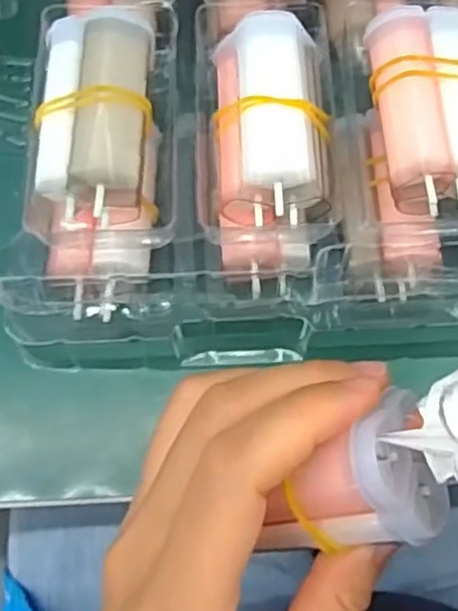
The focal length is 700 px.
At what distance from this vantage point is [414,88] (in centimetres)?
21.1

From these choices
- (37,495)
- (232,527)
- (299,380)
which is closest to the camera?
(232,527)

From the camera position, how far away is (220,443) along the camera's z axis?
0.167 m

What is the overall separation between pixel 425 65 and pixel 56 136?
0.119 m

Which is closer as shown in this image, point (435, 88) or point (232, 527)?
point (232, 527)

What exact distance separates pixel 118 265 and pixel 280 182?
6.5cm

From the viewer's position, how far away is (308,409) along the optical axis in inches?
6.71

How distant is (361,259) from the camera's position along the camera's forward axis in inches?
9.62

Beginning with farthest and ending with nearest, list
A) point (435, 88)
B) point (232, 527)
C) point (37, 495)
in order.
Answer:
point (37, 495) > point (435, 88) > point (232, 527)

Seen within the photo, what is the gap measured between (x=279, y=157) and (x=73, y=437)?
124 millimetres

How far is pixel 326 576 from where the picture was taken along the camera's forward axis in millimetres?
194

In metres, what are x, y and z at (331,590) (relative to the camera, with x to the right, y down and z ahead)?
(0.027, 0.073, 0.193)

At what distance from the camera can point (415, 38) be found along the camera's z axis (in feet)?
0.709

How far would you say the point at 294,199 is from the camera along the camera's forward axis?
0.222m

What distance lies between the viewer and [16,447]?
0.845 ft

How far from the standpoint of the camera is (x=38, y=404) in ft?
0.858

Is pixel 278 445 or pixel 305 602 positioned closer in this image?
pixel 278 445

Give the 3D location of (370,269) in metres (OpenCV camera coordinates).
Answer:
(0.050, -0.013, 0.245)

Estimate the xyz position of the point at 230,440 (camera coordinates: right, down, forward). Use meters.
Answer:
(0.001, 0.030, 0.166)

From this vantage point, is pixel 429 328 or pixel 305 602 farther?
pixel 429 328

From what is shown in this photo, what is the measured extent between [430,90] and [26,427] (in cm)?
18.0

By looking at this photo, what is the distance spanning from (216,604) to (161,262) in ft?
0.384
